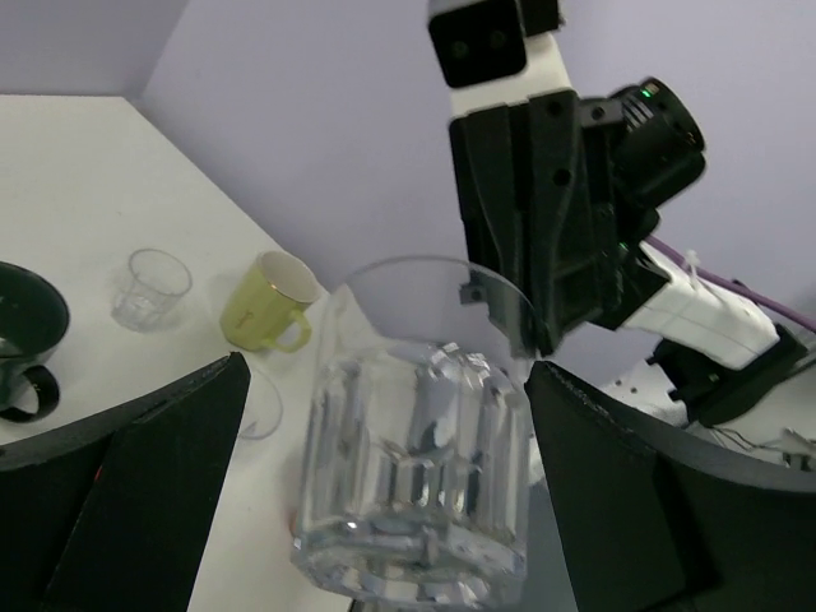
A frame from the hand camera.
- If a marble started at the black mug at pixel (35, 318) and rolled straight toward the right edge of the photo, would it cross the photo's centre line?
- Yes
- If a person described the pale yellow-green cup at pixel (278, 287) as being to the left of the black mug at pixel (35, 318) here, did they make an error?
- Yes
- Which side of the image has the pale yellow-green cup at pixel (278, 287) in it, right or left?
- Left
- If the handle at pixel (38, 375) were pushed to the left in the image, would it end up nearer the photo's centre?
- No
- If they were matching objects, which would take up fewer pixels in this wrist-camera shot, the pale yellow-green cup at pixel (278, 287) or the handle at pixel (38, 375)?
- The pale yellow-green cup
- If the camera pans left, will the handle at pixel (38, 375) drift toward the middle of the frame?
- Yes
